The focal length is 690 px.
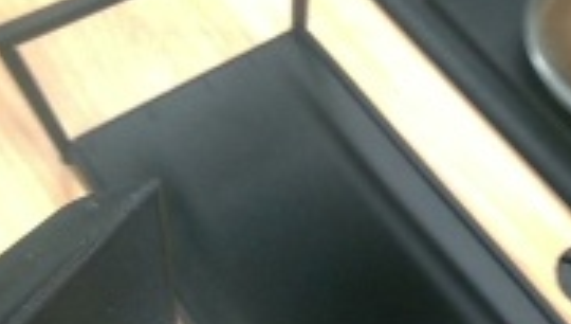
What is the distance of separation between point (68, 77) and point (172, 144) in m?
0.102

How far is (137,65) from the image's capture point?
55.6 centimetres

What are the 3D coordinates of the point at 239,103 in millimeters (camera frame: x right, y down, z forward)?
(-32, -44, 529)

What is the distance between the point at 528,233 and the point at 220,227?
219 millimetres

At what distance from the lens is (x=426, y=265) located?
0.467 meters

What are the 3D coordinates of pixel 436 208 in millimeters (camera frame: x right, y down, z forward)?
(109, 33, 487)

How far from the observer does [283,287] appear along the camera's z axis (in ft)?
1.510

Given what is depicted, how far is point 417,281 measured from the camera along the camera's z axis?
46.1 cm

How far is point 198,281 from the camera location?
0.463m

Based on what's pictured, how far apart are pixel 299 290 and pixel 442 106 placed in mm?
188

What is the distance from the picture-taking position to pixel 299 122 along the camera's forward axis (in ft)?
1.715

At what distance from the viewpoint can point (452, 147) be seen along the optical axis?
51.8 centimetres

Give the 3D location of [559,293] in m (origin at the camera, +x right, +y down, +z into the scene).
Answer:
(0.192, 0.093, 0.458)

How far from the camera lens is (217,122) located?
522 mm

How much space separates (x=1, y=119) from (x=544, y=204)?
39.7cm

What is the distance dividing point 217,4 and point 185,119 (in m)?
0.118

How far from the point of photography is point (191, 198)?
492mm

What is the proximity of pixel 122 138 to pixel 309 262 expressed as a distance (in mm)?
161
